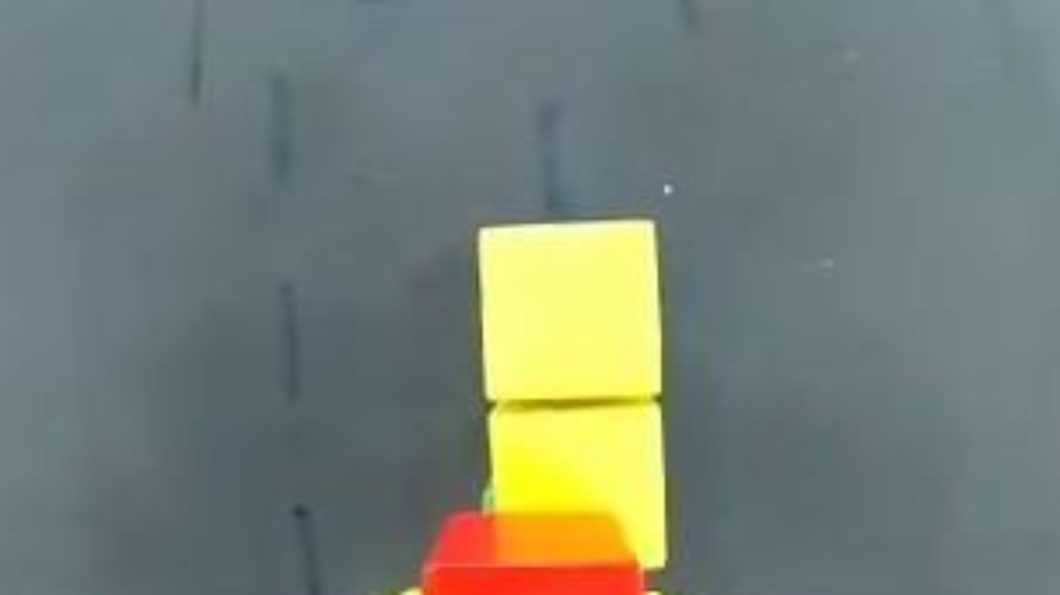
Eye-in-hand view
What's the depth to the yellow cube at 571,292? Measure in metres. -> 0.127 m
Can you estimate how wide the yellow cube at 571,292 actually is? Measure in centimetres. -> 3.0 cm
